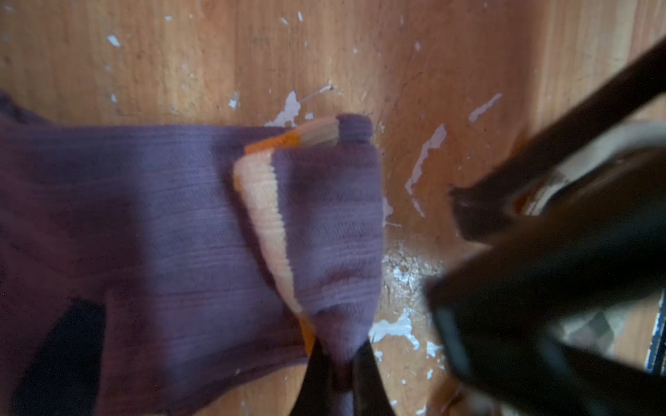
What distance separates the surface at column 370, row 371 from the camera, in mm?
67 mm
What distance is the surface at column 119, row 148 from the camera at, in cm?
7.6 cm
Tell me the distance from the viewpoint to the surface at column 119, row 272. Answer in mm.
80 mm
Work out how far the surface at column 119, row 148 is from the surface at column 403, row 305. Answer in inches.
5.0 in
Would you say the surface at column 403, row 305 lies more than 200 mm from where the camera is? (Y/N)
N
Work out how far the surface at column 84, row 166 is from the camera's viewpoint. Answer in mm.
75 mm
